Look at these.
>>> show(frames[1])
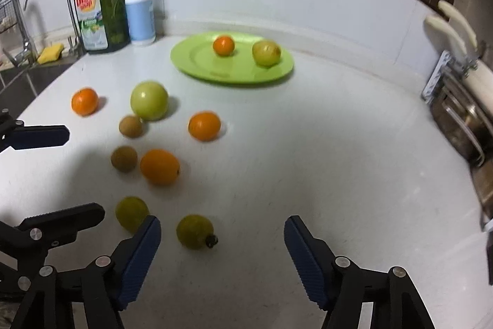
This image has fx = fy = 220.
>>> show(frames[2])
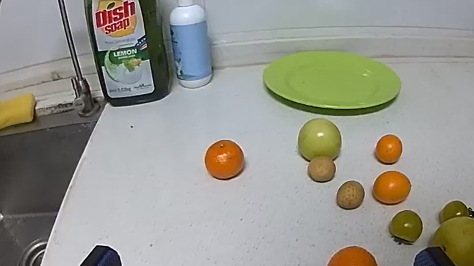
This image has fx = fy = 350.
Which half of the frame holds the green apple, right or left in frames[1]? Left
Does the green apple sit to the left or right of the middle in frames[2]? Right
